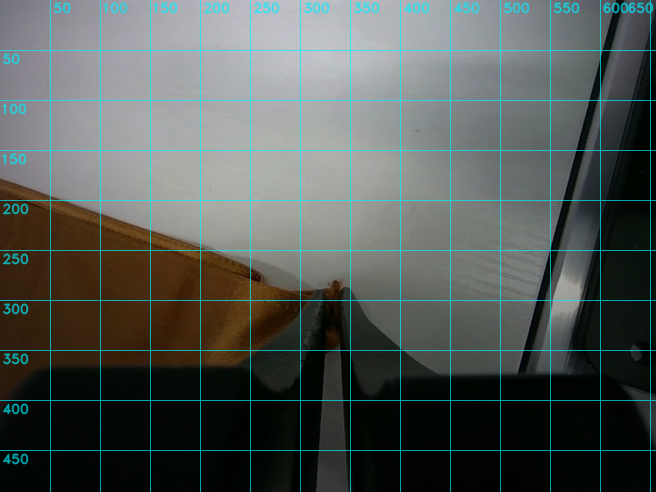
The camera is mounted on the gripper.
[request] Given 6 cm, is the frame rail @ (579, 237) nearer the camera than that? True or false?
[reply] false
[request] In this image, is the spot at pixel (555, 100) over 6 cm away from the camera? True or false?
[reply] true
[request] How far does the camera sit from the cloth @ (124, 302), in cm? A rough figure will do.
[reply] 19
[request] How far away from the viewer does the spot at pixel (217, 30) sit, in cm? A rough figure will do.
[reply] 20
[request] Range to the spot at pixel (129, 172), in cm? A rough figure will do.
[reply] 21
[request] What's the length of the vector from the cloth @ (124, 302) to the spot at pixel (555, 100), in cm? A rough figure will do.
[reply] 20
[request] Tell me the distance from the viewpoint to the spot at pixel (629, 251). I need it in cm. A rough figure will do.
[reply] 12
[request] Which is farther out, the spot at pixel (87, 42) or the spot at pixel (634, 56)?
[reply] spot at pixel (87, 42)
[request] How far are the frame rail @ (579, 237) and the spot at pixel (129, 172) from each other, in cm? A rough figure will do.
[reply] 20
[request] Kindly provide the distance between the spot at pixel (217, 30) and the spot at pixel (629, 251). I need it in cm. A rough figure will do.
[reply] 20
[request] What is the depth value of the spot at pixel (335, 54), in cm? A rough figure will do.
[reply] 18
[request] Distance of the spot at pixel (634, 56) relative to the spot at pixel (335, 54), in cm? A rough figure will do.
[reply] 11
